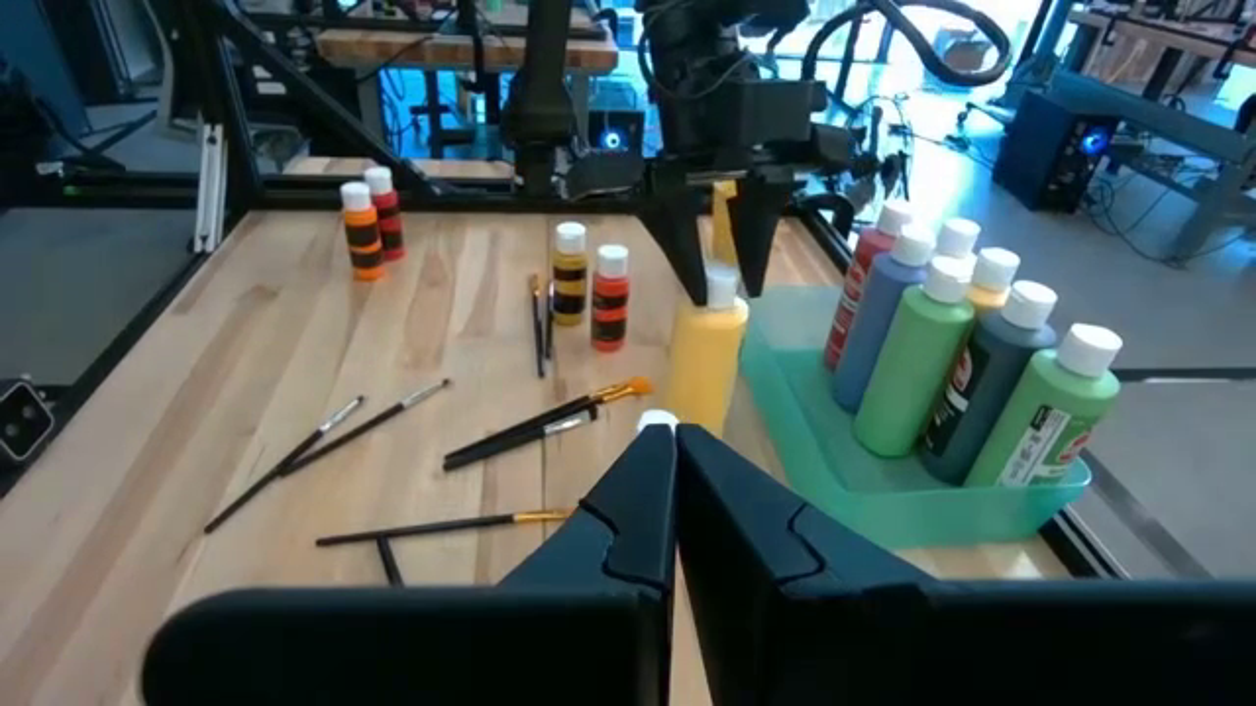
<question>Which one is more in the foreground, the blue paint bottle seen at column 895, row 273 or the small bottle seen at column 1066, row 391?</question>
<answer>The small bottle.</answer>
